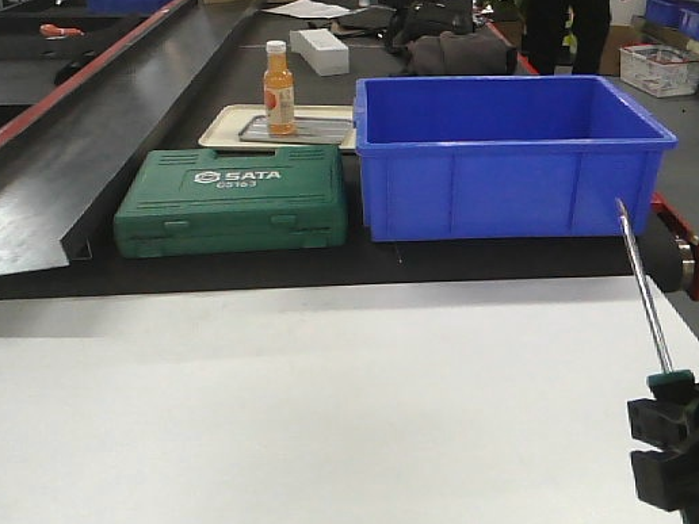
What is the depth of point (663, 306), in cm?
98.7
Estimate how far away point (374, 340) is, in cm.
91.0
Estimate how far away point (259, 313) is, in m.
0.966
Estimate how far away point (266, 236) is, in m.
1.011
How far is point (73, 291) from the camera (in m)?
1.005
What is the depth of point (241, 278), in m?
1.012
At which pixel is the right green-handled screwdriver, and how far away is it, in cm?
(663, 381), 36.9 cm
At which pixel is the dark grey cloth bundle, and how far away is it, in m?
(453, 52), 1.706 m
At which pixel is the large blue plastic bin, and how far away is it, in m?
(485, 157), 0.972 m
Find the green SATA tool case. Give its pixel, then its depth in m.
(183, 201), 1.039 m
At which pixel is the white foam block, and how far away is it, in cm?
(324, 50), 188.3 cm
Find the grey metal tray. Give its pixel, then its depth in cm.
(329, 130), 148.9 cm
